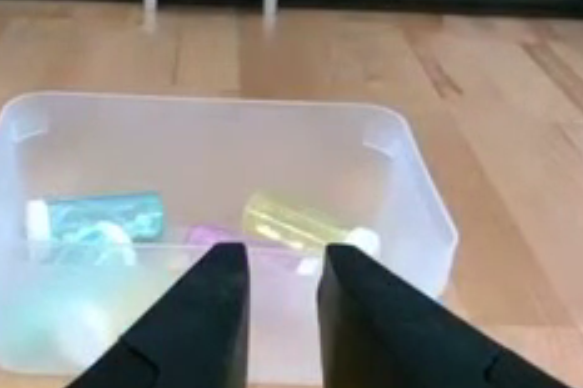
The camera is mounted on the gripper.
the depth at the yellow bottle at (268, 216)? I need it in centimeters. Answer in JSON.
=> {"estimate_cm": 41.0}
